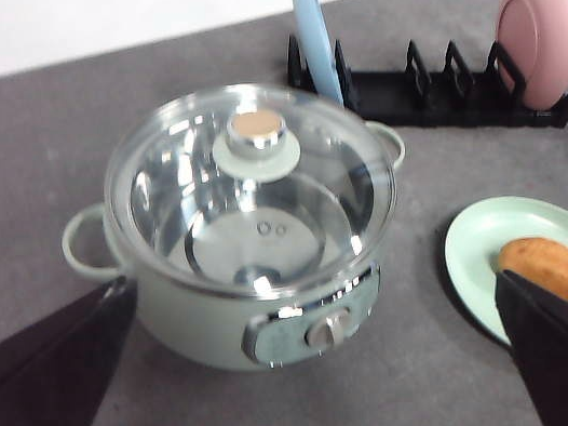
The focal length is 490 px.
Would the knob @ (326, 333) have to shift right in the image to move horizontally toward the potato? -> yes
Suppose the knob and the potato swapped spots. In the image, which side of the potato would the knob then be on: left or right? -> right
